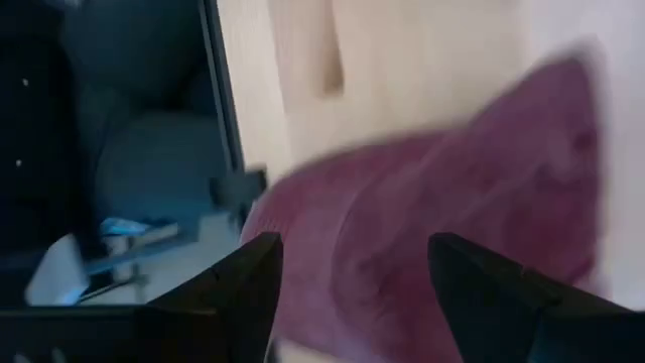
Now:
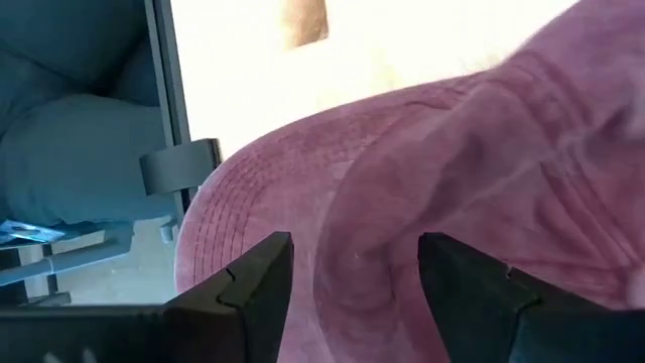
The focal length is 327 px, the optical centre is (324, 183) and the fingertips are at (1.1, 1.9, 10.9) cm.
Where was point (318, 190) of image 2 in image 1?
[336, 210]
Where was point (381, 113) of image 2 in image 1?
[380, 159]
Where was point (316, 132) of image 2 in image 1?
[335, 170]
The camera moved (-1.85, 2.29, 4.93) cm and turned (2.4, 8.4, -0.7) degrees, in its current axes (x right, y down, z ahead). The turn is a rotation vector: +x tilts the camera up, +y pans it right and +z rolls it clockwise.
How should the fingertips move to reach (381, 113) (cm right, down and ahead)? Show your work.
In image 1: (380, 159)
Lens distortion: small
Without the rotation = (380, 159) rotated by (-2.4, -8.4, 0.7) degrees = (332, 173)
Disparity in y = 173 - 113 = 60 px
Pixels from centre = 173 - 183 = -10 px
Depth = (focal length * move down - pixels from centre * move ahead) / disparity = (327 * 2.29 - (-10) * 4.93) / 60 = (748.83 - (-49.3)) / 60 = 798.13 / 60 = 13.3 cm
Right of the camera = (x - centre x) * depth / focal length = (381 - 324) * 13.3 / 327 = 2.3 cm
Down from the camera = (y - centre y) * depth / focal length = (113 - 183) * 13.3 / 327 = -2.8 cm
From the fingertips = (right, down, depth) - fingertips = (2.3, -2.8, 13.3) - (1.1, 1.9, 10.9) = (1.2, -4.7, 2.4) cm
Between the fingers? no
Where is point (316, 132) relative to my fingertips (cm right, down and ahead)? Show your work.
In image 1: (335, 170)
Lens distortion: small
Without the rotation = (335, 170) rotated by (-2.4, -8.4, 0.7) degrees = (287, 184)
Disparity in y = 184 - 132 = 52 px
Pixels from centre = 184 - 183 = 1 px
Depth = (focal length * move down - pixels from centre * move ahead) / disparity = (327 * 2.29 - 1 * 4.93) / 52 = (748.83 - 4.93) / 52 = 743.9 / 52 = 14.3 cm
Right of the camera = (x - centre x) * depth / focal length = (316 - 324) * 14.3 / 327 = -0.3 cm
Down from the camera = (y - centre y) * depth / focal length = (132 - 183) * 14.3 / 327 = -2.2 cm
From the fingertips = (right, down, depth) - fingertips = (-0.3, -2.2, 14.3) - (1.1, 1.9, 10.9) = (-1.4, -4.1, 3.4) cm
Between the fingers? no
